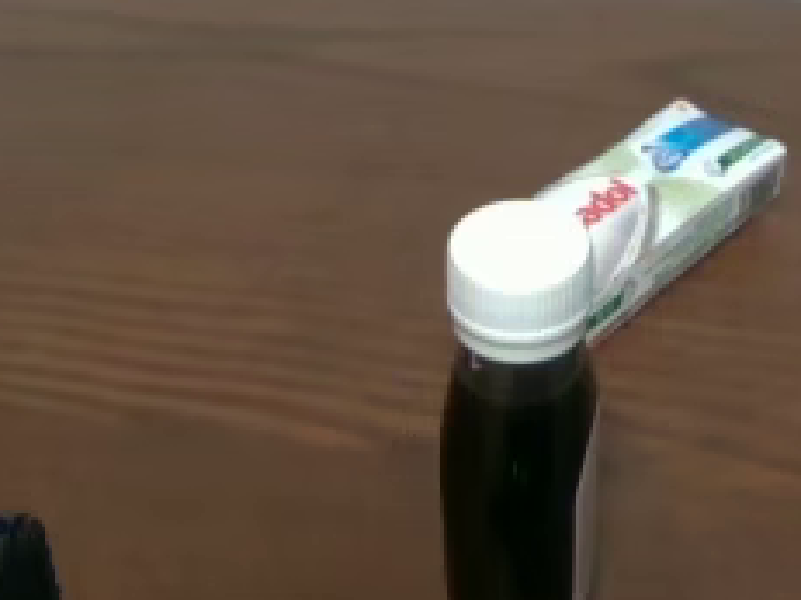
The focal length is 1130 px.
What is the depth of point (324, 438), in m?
0.334
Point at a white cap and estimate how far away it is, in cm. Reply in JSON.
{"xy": [525, 272], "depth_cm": 22.7}
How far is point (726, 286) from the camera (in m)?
0.399
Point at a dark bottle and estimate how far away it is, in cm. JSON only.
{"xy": [525, 383], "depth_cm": 23.4}
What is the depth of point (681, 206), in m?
0.396
